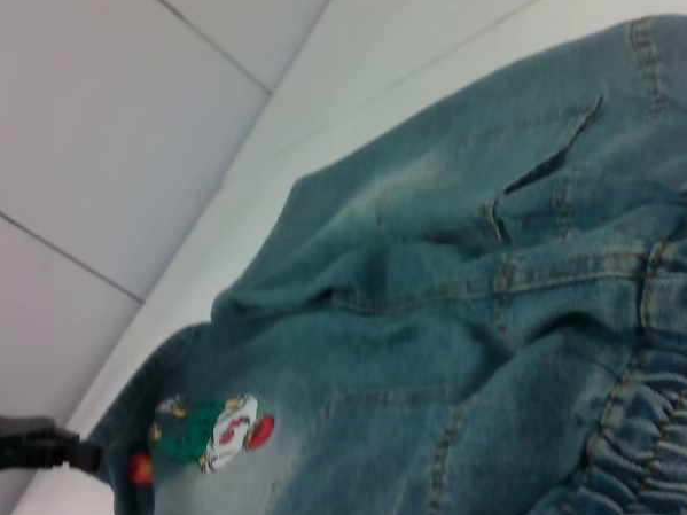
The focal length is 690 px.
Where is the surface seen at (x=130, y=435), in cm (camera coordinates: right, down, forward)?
(-17.2, 14.4, 56.9)

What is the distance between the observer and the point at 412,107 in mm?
597

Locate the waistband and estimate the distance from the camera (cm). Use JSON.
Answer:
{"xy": [657, 437], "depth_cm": 21.0}

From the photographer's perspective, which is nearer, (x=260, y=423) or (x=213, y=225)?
(x=260, y=423)

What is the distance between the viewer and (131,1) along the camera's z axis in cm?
98.7

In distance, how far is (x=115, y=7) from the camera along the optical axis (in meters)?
0.97

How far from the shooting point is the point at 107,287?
3.043 feet

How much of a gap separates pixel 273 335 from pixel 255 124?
0.63 metres

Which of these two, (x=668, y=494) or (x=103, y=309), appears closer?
(x=668, y=494)

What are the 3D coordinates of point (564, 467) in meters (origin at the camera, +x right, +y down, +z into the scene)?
(0.072, 0.069, 0.228)

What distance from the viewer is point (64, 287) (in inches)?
35.35

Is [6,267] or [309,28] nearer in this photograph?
[6,267]

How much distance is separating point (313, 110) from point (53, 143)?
1.126 ft

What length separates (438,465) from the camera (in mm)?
273

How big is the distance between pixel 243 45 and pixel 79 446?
726 mm

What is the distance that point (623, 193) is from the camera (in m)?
0.27

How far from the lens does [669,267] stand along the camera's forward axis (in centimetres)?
23.3

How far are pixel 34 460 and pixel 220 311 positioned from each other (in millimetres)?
179
